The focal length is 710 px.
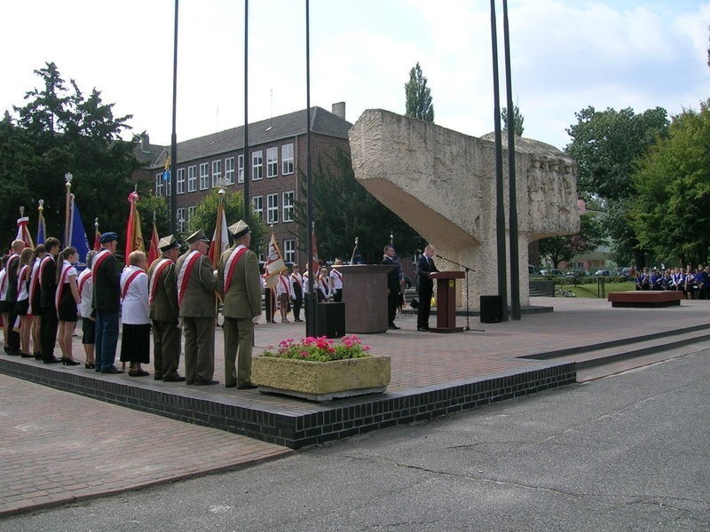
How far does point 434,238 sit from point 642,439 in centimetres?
1480

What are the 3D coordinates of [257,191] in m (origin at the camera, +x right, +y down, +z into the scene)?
(-8.72, -6.65, 63.44)

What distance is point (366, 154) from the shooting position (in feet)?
56.6

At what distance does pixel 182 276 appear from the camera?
832 centimetres

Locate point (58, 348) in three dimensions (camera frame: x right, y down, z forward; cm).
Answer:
(-568, 157, 1354)

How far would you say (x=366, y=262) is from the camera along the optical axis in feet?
137

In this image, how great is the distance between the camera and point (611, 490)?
15.7 feet

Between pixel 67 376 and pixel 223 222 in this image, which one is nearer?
pixel 67 376

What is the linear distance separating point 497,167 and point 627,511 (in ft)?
49.7

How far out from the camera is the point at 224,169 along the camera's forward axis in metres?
65.4

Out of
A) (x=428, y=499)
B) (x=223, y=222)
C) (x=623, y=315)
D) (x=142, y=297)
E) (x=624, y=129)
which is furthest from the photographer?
(x=624, y=129)

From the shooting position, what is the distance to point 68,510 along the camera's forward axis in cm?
472

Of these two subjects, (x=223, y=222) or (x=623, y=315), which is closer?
(x=223, y=222)

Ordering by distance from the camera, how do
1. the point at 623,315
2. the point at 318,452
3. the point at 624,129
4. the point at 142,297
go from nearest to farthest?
the point at 318,452 < the point at 142,297 < the point at 623,315 < the point at 624,129

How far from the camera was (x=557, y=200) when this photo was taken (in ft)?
76.4

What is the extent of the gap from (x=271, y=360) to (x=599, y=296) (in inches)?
1361

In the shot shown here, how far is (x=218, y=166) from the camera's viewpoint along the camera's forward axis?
66000 millimetres

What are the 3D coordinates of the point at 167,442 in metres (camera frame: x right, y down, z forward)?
(-1.71, 1.61, 6.45)

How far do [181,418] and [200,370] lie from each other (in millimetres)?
1014

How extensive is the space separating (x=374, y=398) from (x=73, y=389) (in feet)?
14.5

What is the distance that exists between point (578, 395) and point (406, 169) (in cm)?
1008

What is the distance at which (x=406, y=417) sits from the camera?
23.5 feet
